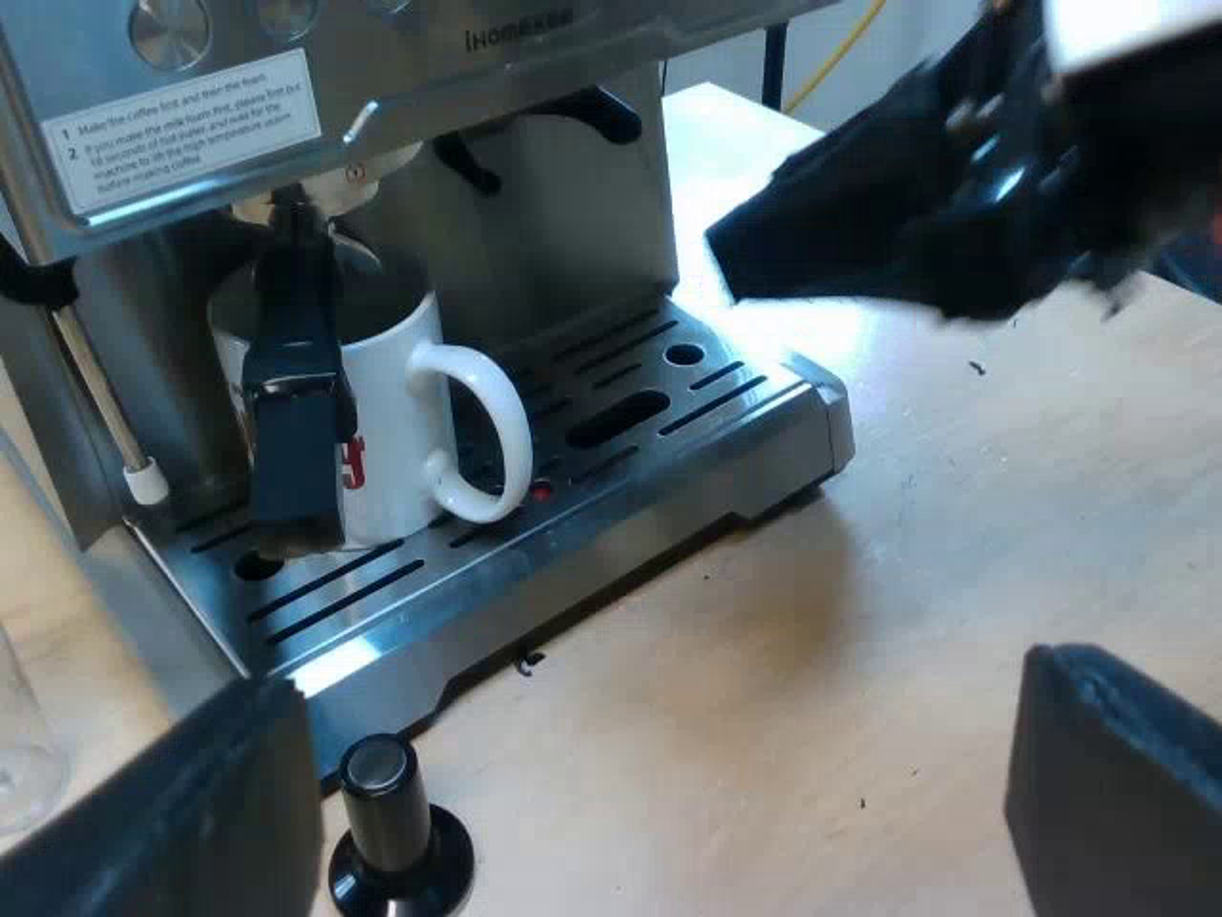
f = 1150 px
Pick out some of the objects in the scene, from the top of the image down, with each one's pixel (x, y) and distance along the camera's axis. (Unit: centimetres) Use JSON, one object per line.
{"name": "silver espresso machine", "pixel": [508, 159], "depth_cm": 49.9}
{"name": "white mug", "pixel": [400, 467], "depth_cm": 43.8}
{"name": "clear glass", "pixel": [33, 768], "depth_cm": 42.6}
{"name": "black coffee tamper", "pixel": [400, 854], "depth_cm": 38.3}

